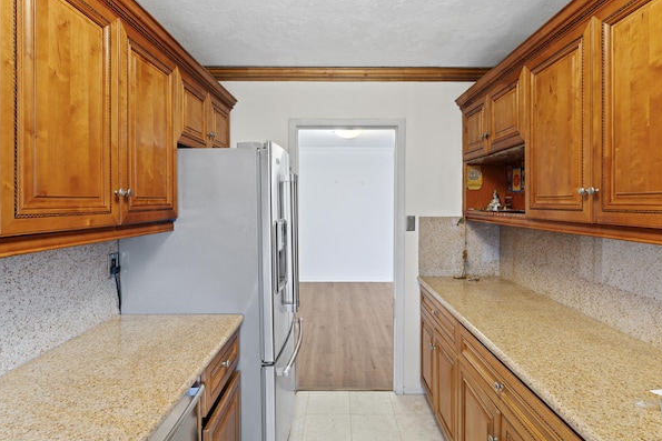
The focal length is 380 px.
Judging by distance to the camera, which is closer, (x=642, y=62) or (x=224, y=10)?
(x=642, y=62)

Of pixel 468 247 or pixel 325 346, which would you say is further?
pixel 325 346

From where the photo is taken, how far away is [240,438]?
1.92 meters

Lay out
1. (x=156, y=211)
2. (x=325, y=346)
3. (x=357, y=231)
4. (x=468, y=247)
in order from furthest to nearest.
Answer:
(x=357, y=231) > (x=325, y=346) > (x=468, y=247) > (x=156, y=211)

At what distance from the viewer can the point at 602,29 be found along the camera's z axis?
132cm

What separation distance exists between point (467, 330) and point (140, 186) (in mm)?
1635

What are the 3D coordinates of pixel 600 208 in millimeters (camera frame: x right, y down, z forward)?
(972, -44, 1347)

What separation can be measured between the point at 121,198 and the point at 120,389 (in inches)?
26.5

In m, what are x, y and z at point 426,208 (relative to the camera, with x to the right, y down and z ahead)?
(0.74, -0.09, 2.89)

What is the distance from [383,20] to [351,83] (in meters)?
0.79

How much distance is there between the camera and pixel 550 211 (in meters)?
1.67

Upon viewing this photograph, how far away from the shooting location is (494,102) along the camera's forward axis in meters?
2.24

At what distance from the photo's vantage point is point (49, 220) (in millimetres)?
1088

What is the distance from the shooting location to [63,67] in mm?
1146

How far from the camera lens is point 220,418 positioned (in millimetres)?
1599

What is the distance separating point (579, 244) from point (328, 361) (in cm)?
230

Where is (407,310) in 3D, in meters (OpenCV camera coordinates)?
(0.59, 0.70, 2.91)

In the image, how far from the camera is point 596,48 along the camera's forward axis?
1.35 meters

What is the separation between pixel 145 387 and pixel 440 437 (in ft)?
6.30

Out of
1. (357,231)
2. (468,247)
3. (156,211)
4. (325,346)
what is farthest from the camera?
(357,231)

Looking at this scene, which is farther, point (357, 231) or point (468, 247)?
point (357, 231)

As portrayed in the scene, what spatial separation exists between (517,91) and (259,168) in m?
1.39

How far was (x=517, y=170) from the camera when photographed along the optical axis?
2.64 meters
